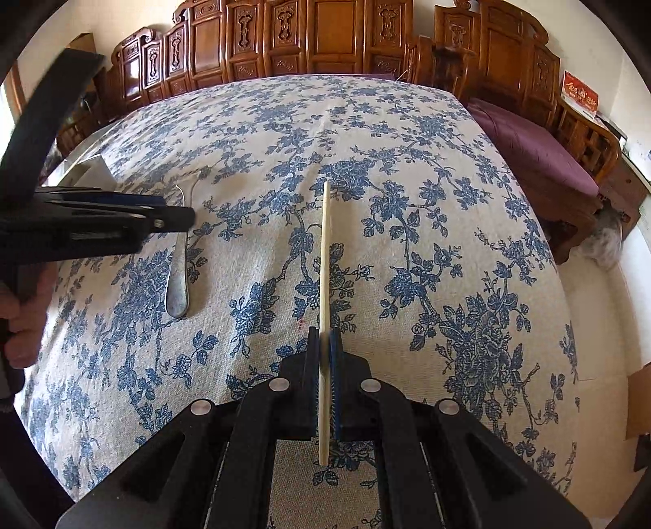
farther from lens, the spot at pixel (368, 387) or the spot at pixel (267, 465)	The spot at pixel (368, 387).
the cream tablecloth located at (407, 171)/the spot at pixel (148, 332) farther from lens	The cream tablecloth located at (407, 171).
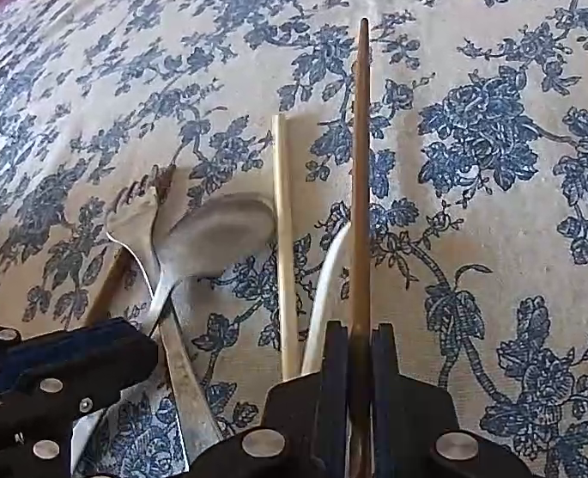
farther from lens, the spot at pixel (233, 104) or the spot at pixel (436, 295)	The spot at pixel (233, 104).
the dark chopstick located at (362, 164)/the spot at pixel (243, 92) farther from lens	The spot at pixel (243, 92).
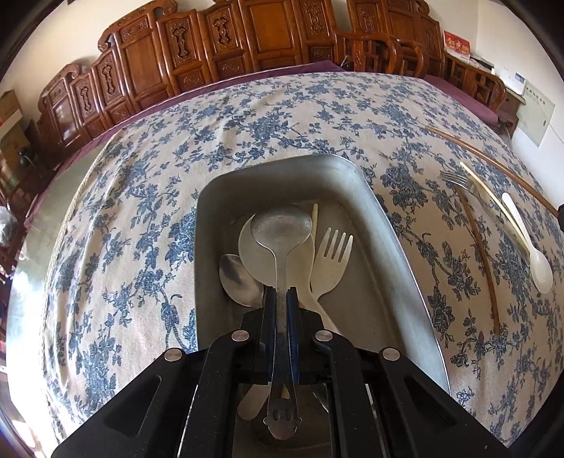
farther from lens, the cream plastic fork located at (331, 261) or the grey metal tray located at (376, 235)	The cream plastic fork.
the spot at pixel (402, 275)/the metal spoon located at (282, 229) farther from lens	The metal spoon located at (282, 229).
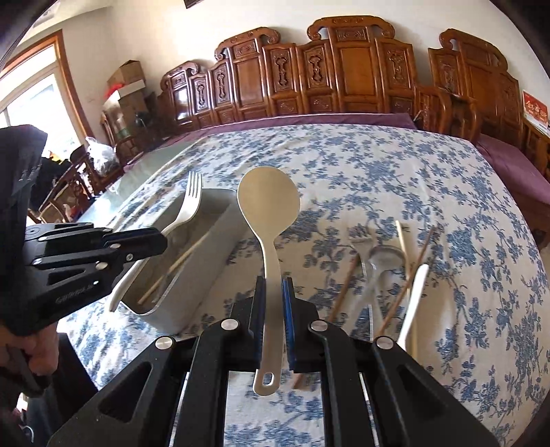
farther from lens, the spot at pixel (441, 142) or the metal spoon located at (385, 258)	The spot at pixel (441, 142).
the pale chopstick located at (402, 241)/the white spoon handle located at (414, 296) farther from lens	The pale chopstick.
